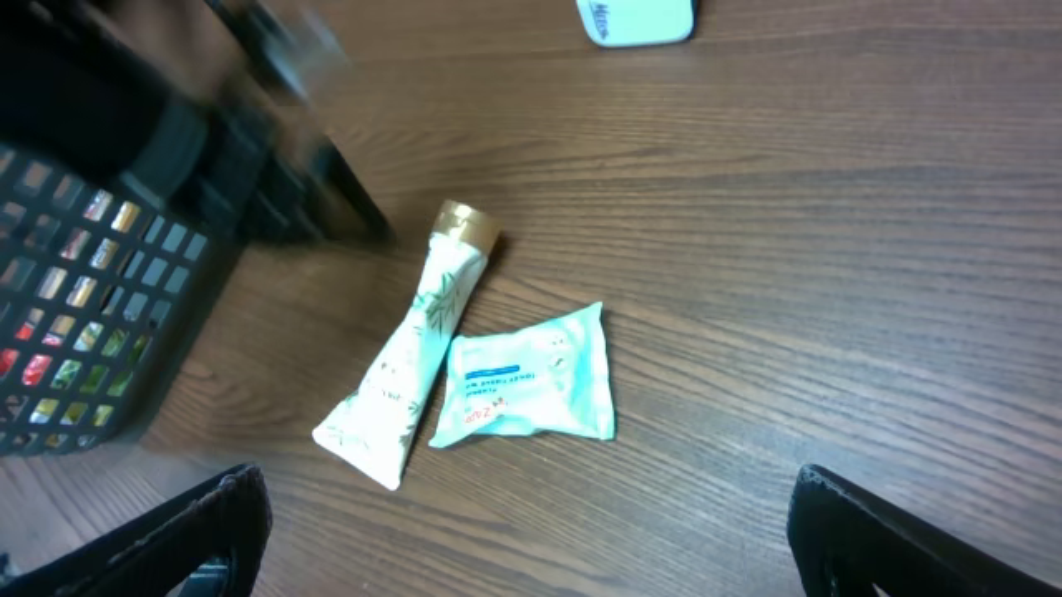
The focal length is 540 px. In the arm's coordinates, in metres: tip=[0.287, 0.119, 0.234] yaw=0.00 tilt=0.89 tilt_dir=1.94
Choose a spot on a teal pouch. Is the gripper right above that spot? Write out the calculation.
Teal pouch: pixel (528, 373)
Where the gripper would land: (705, 506)
Offset right in the picture ≈ -0.099 m
Offset up in the picture ≈ 0.080 m
Picture right, in the arm's axes = (cos(yaw), sin(yaw)) = (cos(0.00), sin(0.00)) = (1.000, 0.000)
Picture up, in the arm's axes = (-sin(yaw), cos(yaw)) = (0.000, 1.000)
Move = offset right * picture right + offset up * picture up = -0.099 * (1.000, 0.000) + 0.080 * (0.000, 1.000) = (-0.099, 0.080) m
Target = tip + move = (0.287, 0.119) + (-0.099, 0.080) = (0.188, 0.199) m
Distance to move = sqrt((-0.099)^2 + 0.080^2) = 0.127 m
Lined up (within 0.02 m)? 0.127 >= 0.02, so no
